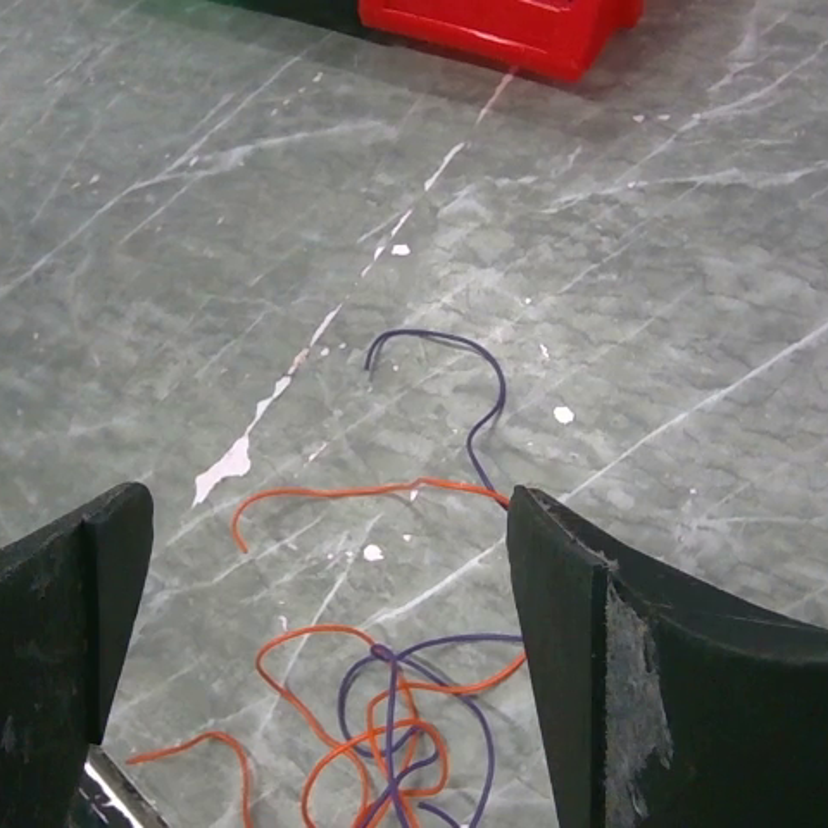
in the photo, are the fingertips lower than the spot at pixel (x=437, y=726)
No.
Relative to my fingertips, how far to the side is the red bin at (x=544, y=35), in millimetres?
The horizontal offset in the image from the tool tip to the red bin at (x=544, y=35) is 86 millimetres right.
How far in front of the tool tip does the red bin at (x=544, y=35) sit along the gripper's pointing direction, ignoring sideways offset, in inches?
In the gripper's forward direction, the gap from the tips to the red bin at (x=544, y=35) measures 9.9 inches.
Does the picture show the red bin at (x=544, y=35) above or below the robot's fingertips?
In the picture, the red bin at (x=544, y=35) is above the robot's fingertips.
